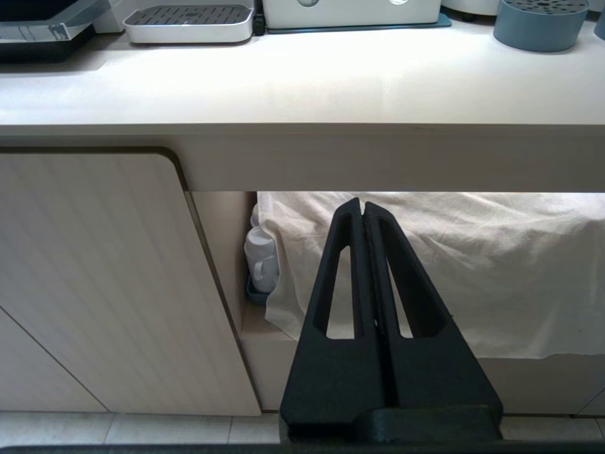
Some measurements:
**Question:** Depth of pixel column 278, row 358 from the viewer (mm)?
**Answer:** 890 mm

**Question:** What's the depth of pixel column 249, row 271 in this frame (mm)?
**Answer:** 892 mm

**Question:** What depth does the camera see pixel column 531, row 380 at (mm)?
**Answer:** 899 mm

